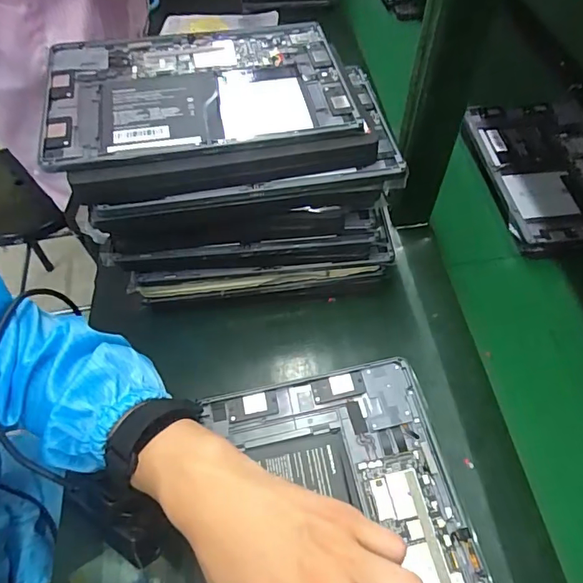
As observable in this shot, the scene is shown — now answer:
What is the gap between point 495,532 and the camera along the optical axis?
35.9cm

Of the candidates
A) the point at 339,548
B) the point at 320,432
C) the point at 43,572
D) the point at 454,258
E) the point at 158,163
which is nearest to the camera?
the point at 339,548

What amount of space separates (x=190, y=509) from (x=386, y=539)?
0.11m

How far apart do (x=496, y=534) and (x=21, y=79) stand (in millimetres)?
776

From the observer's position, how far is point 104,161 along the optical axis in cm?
36.7

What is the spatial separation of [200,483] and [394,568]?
0.11 metres

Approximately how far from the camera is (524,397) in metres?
0.44

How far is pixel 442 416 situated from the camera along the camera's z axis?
41.5 centimetres

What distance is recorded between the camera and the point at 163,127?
387 mm

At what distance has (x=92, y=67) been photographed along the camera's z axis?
44.0 cm

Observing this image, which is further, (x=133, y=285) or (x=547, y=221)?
(x=547, y=221)

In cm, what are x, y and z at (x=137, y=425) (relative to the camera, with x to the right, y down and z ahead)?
(-9.8, 8.6, 29.8)

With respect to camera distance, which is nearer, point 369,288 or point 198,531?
point 198,531

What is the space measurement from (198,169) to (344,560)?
0.29 meters

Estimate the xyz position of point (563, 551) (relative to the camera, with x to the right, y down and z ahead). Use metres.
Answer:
(0.235, 0.224, 0.385)

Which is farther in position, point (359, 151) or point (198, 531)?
point (359, 151)

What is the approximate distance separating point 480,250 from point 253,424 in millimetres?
347

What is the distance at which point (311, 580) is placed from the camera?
23.0 centimetres

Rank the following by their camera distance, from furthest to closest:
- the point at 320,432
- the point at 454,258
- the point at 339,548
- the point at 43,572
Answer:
the point at 454,258 → the point at 43,572 → the point at 320,432 → the point at 339,548

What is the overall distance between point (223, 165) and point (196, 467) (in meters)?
0.23

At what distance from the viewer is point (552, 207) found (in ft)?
1.79

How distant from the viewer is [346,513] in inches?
10.21

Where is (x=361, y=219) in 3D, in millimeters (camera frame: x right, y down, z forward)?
(66, -67, 433)
